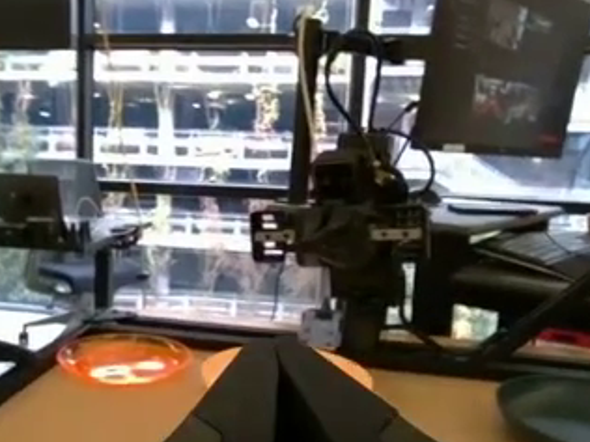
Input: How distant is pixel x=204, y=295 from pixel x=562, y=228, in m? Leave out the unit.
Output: 2.13
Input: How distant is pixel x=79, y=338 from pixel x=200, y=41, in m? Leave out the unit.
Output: 2.44
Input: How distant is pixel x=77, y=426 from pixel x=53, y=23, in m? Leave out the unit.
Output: 2.88
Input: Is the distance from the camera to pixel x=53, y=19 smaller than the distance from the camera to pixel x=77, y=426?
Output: No
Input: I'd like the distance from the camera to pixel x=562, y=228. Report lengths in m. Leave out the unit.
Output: 1.33
